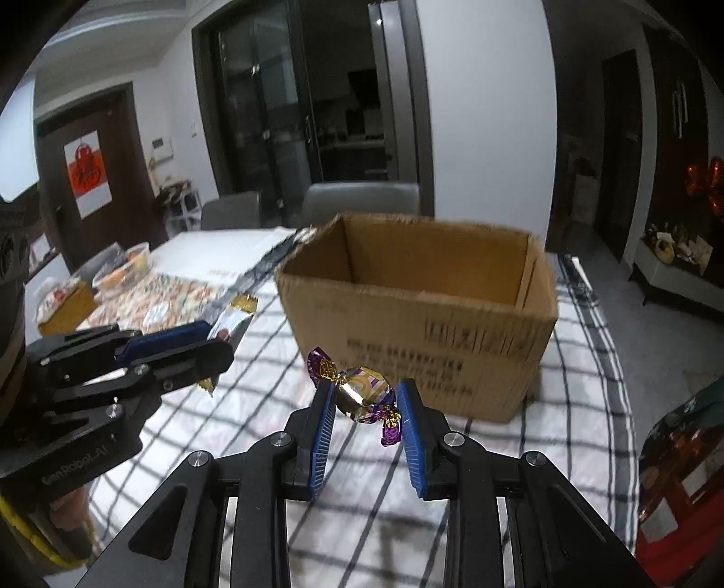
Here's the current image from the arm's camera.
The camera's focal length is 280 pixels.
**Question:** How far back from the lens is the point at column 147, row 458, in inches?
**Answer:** The camera is 9.2in from the point at column 147, row 458.

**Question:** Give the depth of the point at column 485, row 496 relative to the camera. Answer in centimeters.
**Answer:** I'd say 5.3cm.

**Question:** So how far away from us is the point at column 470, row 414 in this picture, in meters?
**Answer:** Roughly 0.252m from the viewpoint.

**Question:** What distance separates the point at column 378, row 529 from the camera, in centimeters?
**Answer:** Roughly 18.4cm.

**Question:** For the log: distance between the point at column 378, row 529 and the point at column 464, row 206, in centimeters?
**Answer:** Somewhere around 135.4cm.

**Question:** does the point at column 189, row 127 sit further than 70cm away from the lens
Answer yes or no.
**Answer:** Yes

